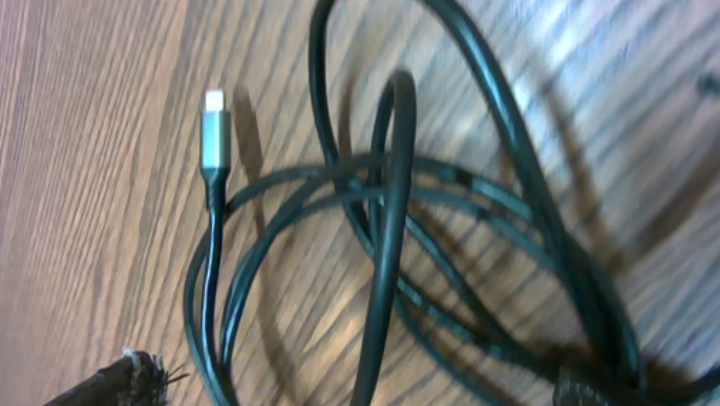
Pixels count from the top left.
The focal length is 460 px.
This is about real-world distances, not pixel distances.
Operator: How distant is pixel (669, 81) from pixel (316, 259)?
Robot: 0.123 metres
Operator: Which lies at the greater depth: pixel (312, 212) or pixel (172, 399)?
Robot: Pixel (172, 399)
Operator: As seen in the photo, which lies farther from the camera: pixel (172, 128) or pixel (316, 259)?
Robot: Pixel (172, 128)
Operator: Looking at this photo, what's the depth of pixel (669, 81)?
Robot: 0.113 metres
